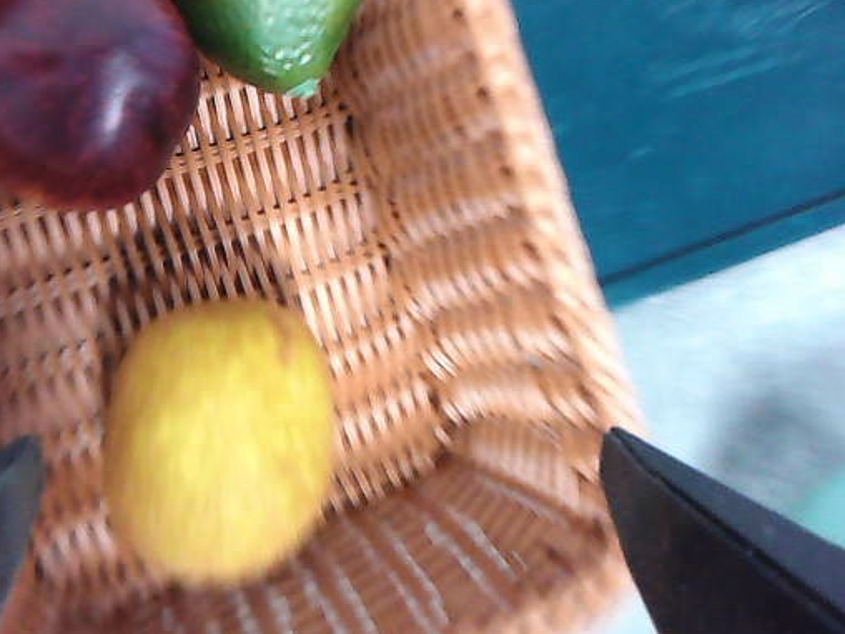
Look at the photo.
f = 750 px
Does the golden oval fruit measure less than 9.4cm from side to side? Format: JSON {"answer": true}
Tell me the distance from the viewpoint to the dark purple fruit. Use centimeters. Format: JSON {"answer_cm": 16.4}
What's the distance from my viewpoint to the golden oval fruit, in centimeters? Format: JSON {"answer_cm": 17.7}
